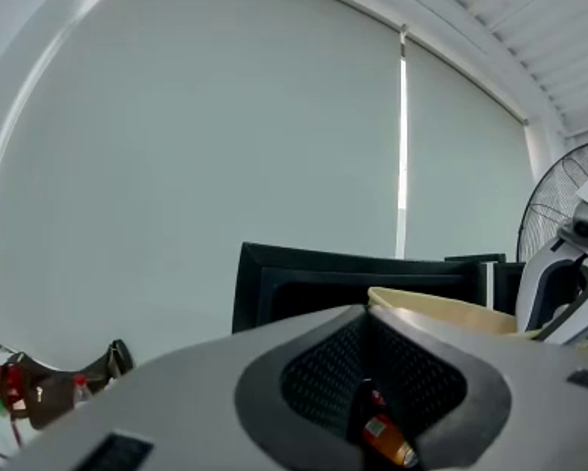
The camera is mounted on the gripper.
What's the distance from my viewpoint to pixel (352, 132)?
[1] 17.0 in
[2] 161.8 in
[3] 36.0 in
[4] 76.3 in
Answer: [3] 36.0 in
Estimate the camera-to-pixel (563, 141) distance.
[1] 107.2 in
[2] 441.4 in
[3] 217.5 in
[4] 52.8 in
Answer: [4] 52.8 in
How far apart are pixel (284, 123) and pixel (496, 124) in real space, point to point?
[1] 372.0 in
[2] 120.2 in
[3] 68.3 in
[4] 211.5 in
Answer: [3] 68.3 in
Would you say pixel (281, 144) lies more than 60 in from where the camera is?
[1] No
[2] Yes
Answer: [1] No
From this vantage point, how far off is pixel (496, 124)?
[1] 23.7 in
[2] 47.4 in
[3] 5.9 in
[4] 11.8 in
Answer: [2] 47.4 in
